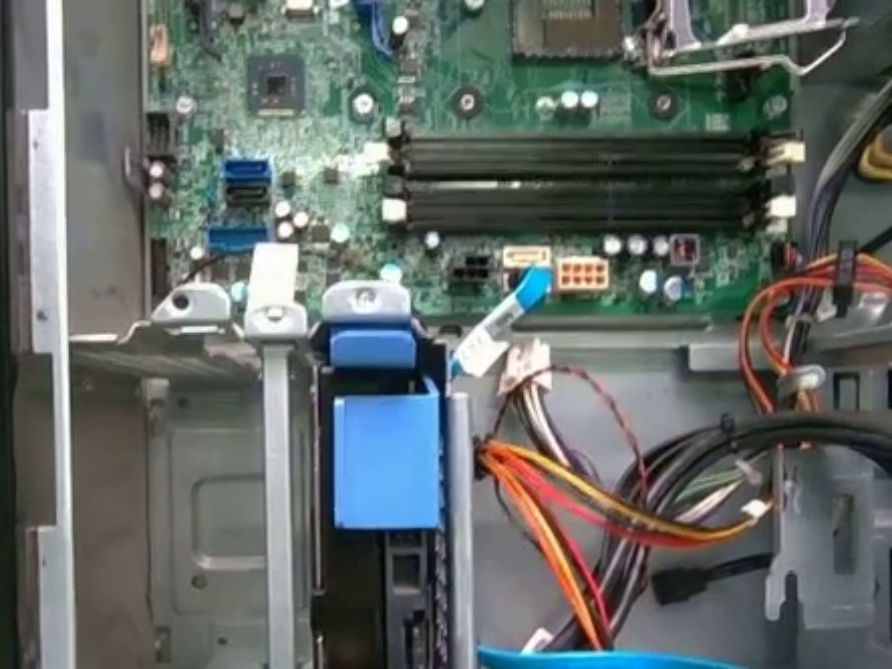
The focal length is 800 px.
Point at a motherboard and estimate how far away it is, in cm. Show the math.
Position in the image: (429, 107)
Edges: (147, 123), (788, 123)
Size in pixels = 788 − 147 = 641 px
Actual size ≈ 24.0 cm
Depth = focal length × actual size ÷ size in pixels = 800 × 24.0 ÷ 641 = 30.0 cm
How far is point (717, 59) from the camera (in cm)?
29.7
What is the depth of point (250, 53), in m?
0.294
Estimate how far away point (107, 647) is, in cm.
24.0
